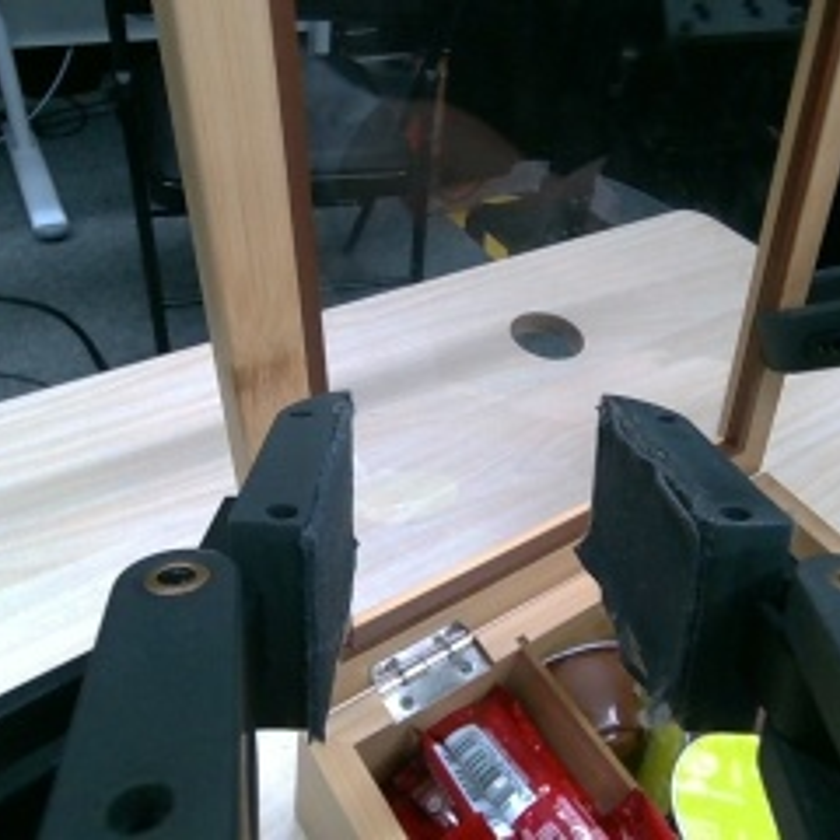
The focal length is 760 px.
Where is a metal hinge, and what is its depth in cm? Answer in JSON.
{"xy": [442, 663], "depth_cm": 24.9}
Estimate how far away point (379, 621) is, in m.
0.238
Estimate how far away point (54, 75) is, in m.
1.916
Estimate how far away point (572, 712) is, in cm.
24.2
